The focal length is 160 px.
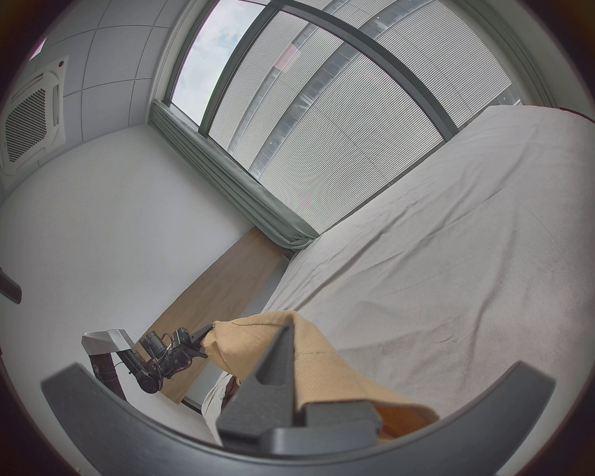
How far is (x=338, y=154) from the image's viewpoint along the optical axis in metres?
1.081

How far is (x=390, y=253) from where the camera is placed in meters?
0.491

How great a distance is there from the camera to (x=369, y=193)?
1.140m

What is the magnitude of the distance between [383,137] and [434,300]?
109.2cm

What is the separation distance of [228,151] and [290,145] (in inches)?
26.06

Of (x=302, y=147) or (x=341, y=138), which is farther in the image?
(x=302, y=147)

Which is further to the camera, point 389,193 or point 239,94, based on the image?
point 239,94

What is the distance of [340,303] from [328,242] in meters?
0.615

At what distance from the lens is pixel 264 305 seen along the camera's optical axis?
3.750ft

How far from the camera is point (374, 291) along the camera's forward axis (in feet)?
1.418

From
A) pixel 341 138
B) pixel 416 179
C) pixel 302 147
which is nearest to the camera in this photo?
pixel 416 179

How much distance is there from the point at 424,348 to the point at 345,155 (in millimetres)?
1184

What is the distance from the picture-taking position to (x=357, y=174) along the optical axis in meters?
1.104

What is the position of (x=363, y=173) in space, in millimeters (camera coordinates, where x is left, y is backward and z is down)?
(-486, -1089, -477)

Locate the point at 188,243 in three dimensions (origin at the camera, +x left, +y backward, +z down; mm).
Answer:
(832, -1083, 40)

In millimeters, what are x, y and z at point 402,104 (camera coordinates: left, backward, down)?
(-696, -745, -881)

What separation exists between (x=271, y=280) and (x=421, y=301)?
3.777ft

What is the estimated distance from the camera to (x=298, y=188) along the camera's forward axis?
1.331 m

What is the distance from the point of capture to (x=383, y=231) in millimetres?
621

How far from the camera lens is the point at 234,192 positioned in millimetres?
1372

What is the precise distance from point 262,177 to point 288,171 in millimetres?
269

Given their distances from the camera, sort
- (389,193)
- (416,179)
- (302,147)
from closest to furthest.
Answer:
(416,179), (389,193), (302,147)

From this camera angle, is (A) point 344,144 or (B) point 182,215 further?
(B) point 182,215
